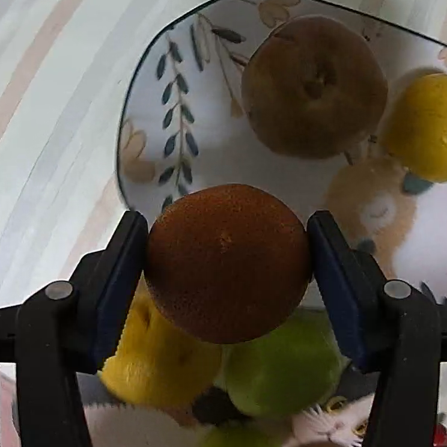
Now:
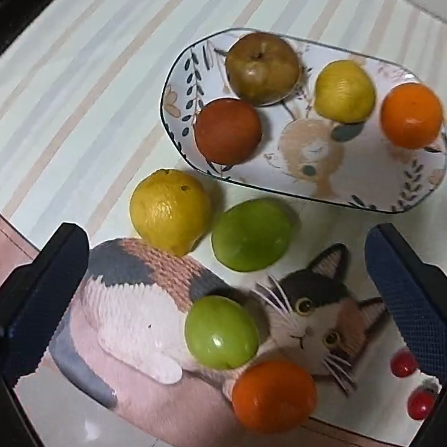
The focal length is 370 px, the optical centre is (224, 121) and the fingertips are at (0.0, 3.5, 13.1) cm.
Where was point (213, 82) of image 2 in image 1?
[211, 93]
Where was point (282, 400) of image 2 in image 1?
out of view
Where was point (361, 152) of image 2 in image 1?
[437, 208]
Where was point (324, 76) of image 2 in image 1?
[421, 112]
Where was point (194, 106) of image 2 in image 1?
[179, 147]
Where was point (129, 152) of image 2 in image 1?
[75, 224]
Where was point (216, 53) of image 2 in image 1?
[216, 35]
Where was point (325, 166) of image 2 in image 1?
[389, 237]
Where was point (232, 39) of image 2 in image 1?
[245, 11]
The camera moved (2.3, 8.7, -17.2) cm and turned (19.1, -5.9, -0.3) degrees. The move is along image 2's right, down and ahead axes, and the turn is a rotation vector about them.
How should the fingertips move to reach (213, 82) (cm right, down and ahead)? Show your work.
Match in image 1: (211, 93)
Lens distortion: small
With the camera's turn undone = (211, 93) rotated by (-19.1, 5.9, 0.3) degrees = (250, 219)
Shift in y = 219 - 82 = 137 px
Pixels from centre = 219 - 121 = 98 px
Depth = (focal length * move down - pixels from centre * move ahead) / shift = (370 * 8.7 - 98 * (-17.2)) / 137 = (3219 - (-1685.6)) / 137 = 4904.6 / 137 = 35.8 cm
Right of the camera = (x - centre x) * depth / focal length = (213 - 224) * 35.8 / 370 = -1.1 cm
Down from the camera = (y - centre y) * depth / focal length = (82 - 121) * 35.8 / 370 = -3.8 cm
Offset = (right, down, depth) - fingertips = (-1.1, -3.8, 35.8) - (0.0, 3.5, 13.1) = (-1.1, -7.3, 22.7) cm
Would the fingertips close on that exact spot? no
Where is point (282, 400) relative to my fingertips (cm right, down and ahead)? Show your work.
Match in image 1: out of view, so can't triangulate
Depth ~ 20.3 cm
Right of the camera ~ 4.1 cm
Down from the camera ~ 19.6 cm
Offset = (right, down, depth) - fingertips = (4.1, 19.6, 20.3) - (0.0, 3.5, 13.1) = (4.1, 16.1, 7.2) cm
Would the fingertips close on that exact spot? no
